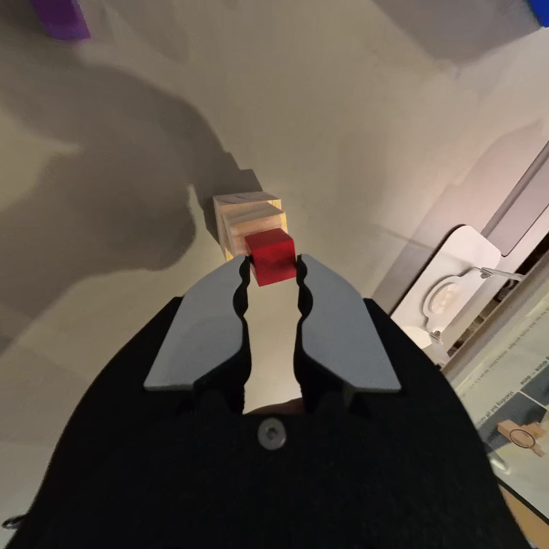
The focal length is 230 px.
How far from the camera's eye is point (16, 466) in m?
0.283

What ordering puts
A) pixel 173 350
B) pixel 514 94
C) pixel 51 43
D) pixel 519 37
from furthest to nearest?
pixel 514 94 > pixel 519 37 > pixel 51 43 > pixel 173 350

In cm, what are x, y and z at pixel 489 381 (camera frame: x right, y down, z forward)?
(24.9, 12.4, 26.7)

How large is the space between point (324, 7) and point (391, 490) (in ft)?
0.942

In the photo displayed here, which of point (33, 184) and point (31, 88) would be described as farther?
point (33, 184)

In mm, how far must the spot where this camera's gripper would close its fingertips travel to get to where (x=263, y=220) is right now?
26

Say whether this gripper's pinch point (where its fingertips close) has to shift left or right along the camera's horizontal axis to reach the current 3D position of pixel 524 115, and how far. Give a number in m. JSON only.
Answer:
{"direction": "right", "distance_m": 0.318}

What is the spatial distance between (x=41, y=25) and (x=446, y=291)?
21.06 inches

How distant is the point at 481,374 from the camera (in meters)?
0.271

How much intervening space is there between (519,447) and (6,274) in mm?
532

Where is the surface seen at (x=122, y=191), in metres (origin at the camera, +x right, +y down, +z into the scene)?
(-0.127, -0.070, 0.193)

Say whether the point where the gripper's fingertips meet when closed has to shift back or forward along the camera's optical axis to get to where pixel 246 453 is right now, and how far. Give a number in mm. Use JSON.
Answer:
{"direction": "back", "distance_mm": 97}

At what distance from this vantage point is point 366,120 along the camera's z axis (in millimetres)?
233

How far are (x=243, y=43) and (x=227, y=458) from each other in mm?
250

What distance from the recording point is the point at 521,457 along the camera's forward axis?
25.3 centimetres

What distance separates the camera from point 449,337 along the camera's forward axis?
498 millimetres

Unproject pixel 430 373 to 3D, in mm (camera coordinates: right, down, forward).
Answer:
(45, 28, 66)

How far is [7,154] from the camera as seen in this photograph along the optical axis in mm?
162

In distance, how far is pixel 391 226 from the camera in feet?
1.005

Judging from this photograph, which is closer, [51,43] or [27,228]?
[51,43]

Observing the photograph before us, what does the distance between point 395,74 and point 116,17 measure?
232mm

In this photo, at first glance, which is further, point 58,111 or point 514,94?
point 514,94

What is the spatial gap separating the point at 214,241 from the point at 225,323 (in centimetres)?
17.1

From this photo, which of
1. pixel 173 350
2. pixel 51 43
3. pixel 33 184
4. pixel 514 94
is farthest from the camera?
pixel 514 94

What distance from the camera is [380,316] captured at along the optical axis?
3.34 inches

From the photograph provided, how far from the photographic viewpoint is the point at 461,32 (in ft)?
0.733

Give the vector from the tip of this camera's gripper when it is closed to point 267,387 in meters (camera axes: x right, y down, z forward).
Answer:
(-0.011, 0.193, 0.229)
